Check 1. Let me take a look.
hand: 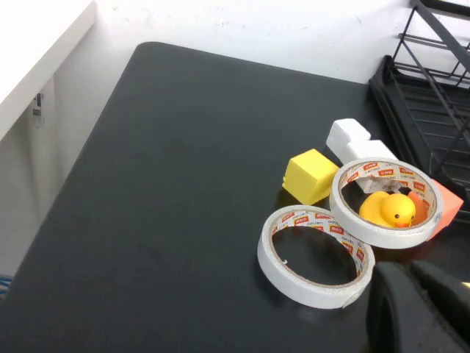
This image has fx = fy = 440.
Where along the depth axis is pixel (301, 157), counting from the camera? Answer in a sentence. From where the picture was taken, pixel (301, 157) is about 423 mm away.
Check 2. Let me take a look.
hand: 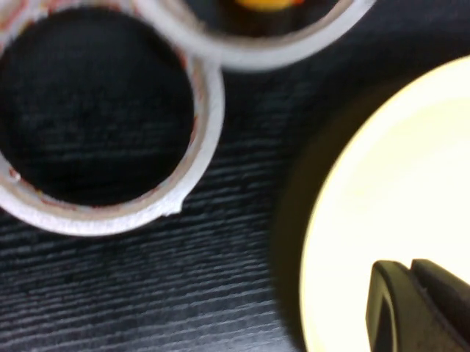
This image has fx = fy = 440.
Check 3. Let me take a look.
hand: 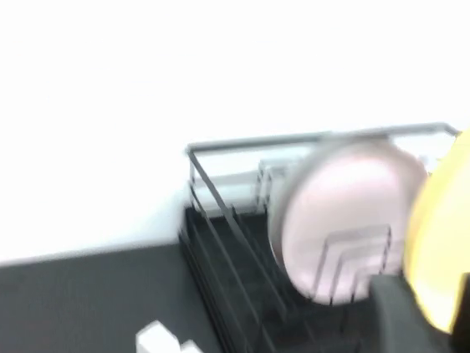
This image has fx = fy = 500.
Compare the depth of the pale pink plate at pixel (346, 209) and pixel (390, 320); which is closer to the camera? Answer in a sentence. Of the pale pink plate at pixel (346, 209) and pixel (390, 320), the one in front from the camera's view is pixel (390, 320).
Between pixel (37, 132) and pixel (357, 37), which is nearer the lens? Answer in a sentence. Of pixel (37, 132) and pixel (357, 37), the one nearer the lens is pixel (37, 132).
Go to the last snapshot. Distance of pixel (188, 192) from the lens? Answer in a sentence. The distance from the camera to pixel (188, 192) is 693 mm.
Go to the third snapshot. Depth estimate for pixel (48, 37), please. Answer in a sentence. The camera is separated from pixel (48, 37) by 533 mm.
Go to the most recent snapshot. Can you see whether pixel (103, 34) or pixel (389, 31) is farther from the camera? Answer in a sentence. Measured from the camera, the farther of pixel (103, 34) and pixel (389, 31) is pixel (389, 31).
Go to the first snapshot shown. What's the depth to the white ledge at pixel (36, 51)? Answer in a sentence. Along the camera's viewing axis, the white ledge at pixel (36, 51) is 495 mm out.
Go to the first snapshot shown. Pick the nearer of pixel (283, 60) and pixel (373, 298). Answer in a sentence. Between pixel (283, 60) and pixel (373, 298), the one more in the foreground is pixel (373, 298).
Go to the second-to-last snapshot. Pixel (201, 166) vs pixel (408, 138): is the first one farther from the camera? Nope.
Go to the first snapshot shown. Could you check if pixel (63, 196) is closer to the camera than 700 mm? Yep.
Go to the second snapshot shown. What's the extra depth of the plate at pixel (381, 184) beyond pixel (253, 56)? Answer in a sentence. Along the optical axis, the plate at pixel (381, 184) is offset behind pixel (253, 56) by 52 mm.
